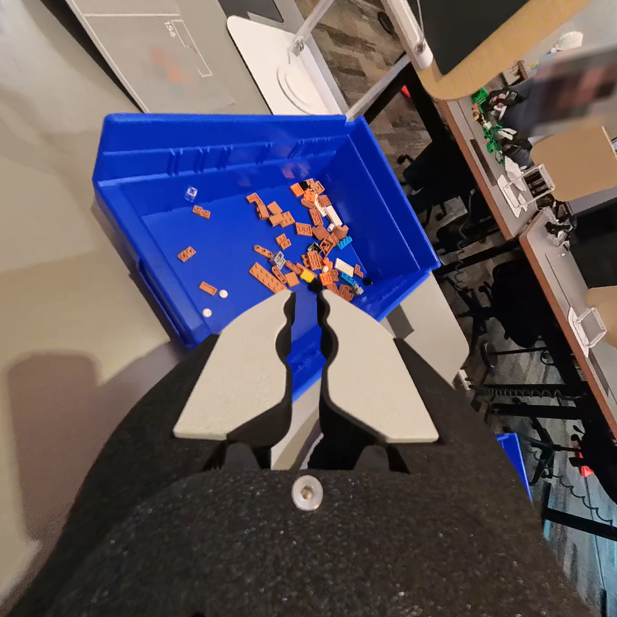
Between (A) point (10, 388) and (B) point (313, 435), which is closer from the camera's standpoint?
(A) point (10, 388)

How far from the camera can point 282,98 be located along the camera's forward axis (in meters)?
0.400

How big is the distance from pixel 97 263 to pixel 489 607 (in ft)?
0.940

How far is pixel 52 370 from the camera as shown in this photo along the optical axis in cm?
19.0

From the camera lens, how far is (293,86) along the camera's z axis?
40.8 cm

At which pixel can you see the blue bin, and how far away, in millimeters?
[231,139], 227 millimeters

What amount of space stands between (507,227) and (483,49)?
123.6cm

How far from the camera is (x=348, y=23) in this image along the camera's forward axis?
8.095 feet

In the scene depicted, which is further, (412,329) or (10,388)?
(412,329)

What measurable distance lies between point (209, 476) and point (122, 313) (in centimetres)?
22.2

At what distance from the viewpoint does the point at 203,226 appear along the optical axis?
27.8 cm

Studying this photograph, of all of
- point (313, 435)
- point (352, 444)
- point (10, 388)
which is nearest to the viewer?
point (352, 444)

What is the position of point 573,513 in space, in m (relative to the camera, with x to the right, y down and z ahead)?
(2.501, 1.930, 2.466)

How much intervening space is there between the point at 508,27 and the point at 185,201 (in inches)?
15.76

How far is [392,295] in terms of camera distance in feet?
0.971

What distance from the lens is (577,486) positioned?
2.658 metres

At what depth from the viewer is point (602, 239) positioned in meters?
1.639

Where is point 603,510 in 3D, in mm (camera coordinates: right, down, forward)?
(3280, 2243, 2904)
